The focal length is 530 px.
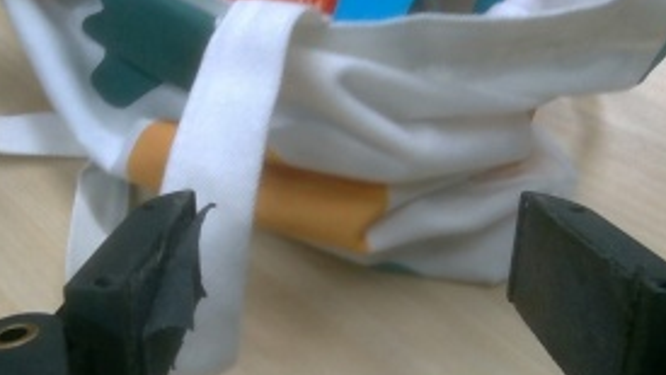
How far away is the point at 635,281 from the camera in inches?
2.81

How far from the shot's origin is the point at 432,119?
0.162 meters

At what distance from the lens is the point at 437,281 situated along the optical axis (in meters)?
0.217

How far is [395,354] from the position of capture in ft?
0.648

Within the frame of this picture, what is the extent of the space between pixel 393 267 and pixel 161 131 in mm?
106

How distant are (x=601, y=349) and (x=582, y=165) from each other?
8.08 inches

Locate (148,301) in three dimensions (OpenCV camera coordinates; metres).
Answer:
(-0.025, 0.016, 0.071)

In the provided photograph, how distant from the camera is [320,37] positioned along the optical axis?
145mm

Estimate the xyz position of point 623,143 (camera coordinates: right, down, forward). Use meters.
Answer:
(0.146, -0.022, 0.272)

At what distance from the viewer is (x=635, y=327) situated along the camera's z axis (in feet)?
0.234

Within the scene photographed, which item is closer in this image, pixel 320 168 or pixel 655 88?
pixel 320 168

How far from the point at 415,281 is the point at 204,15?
0.428 feet

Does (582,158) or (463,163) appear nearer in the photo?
(463,163)

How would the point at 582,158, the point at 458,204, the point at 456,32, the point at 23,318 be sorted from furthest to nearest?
the point at 582,158 > the point at 458,204 > the point at 456,32 > the point at 23,318

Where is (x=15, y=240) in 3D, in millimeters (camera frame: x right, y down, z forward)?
(-147, 25, 235)

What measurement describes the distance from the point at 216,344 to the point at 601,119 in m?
0.248

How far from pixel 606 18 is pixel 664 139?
0.159 metres

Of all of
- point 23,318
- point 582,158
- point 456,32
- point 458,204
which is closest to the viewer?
point 23,318

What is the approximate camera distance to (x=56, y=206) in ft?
0.810

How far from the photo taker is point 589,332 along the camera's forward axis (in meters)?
0.080

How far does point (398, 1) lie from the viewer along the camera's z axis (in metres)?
0.180

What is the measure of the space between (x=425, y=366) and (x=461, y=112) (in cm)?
9.4

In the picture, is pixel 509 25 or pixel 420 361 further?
pixel 420 361
